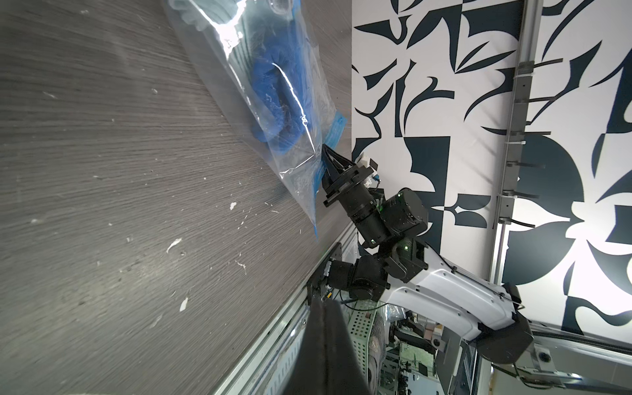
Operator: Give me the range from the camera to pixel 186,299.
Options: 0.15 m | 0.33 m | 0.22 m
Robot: 0.22 m
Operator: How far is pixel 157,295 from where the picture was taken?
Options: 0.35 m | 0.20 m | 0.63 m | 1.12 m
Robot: 0.20 m
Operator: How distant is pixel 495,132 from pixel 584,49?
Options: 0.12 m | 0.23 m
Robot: 0.23 m
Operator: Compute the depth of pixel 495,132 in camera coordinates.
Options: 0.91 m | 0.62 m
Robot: 0.62 m
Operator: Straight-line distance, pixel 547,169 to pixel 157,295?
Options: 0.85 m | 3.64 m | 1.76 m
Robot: 0.85 m
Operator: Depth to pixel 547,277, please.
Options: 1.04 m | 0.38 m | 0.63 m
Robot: 0.63 m
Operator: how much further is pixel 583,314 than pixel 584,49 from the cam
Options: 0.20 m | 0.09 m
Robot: 0.09 m
